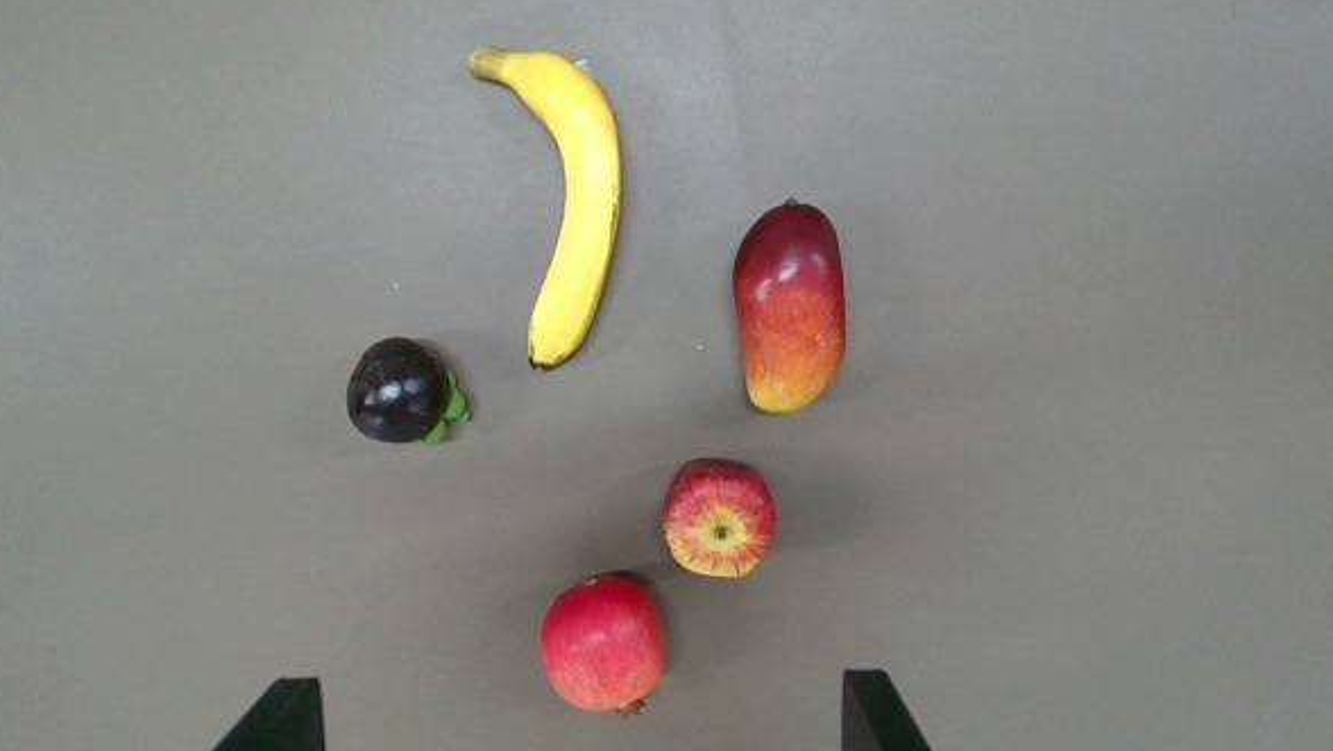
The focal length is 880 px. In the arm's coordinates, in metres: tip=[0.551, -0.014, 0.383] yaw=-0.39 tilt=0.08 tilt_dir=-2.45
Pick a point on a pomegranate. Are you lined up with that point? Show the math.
Pomegranate: pixel (604, 638)
Where the gripper would land: (651, 361)
Offset right in the picture ~ -0.029 m
Offset up in the picture ~ -0.153 m
Picture right, in the arm's axes = (cos(yaw), sin(yaw)) = (cos(-0.39), sin(-0.39)) = (0.925, -0.380)
Picture up, in the arm's axes = (-sin(yaw), cos(yaw)) = (0.380, 0.925)
Move = offset right * picture right + offset up * picture up = -0.029 * (0.925, -0.380) + (-0.153) * (0.380, 0.925) = (-0.085, -0.131) m
Goal = tip + move = (0.551, -0.014) + (-0.085, -0.131) = (0.466, -0.145) m
Length of the move = sqrt((-0.085)**2 + (-0.131)**2) = 0.156 m
Lined up (within 0.02 m)? 0.156 >= 0.02, so no
